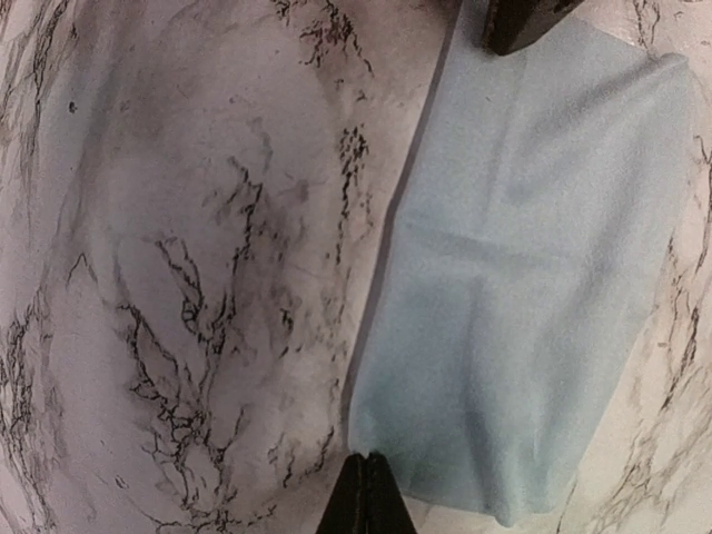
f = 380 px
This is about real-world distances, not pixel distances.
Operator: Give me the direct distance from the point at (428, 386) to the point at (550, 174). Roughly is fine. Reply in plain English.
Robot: From the point at (428, 386) to the point at (550, 174) it is 6 cm.
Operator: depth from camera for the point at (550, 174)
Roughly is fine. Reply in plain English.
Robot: The image puts the point at (550, 174) at a depth of 7 cm.
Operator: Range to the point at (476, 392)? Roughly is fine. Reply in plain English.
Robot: By my estimate, the point at (476, 392) is 8 cm from the camera.
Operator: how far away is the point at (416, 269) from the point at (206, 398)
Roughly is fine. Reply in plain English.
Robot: From the point at (206, 398) to the point at (416, 269) it is 7 cm.
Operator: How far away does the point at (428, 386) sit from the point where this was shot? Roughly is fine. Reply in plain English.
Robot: Seen from the camera, the point at (428, 386) lies at a depth of 9 cm.
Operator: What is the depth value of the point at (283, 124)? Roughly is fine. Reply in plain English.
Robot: The depth of the point at (283, 124) is 8 cm.
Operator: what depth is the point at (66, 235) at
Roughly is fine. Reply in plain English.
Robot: By my estimate, the point at (66, 235) is 10 cm from the camera.
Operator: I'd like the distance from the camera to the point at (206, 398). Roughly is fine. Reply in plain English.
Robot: Measured from the camera, the point at (206, 398) is 10 cm away.
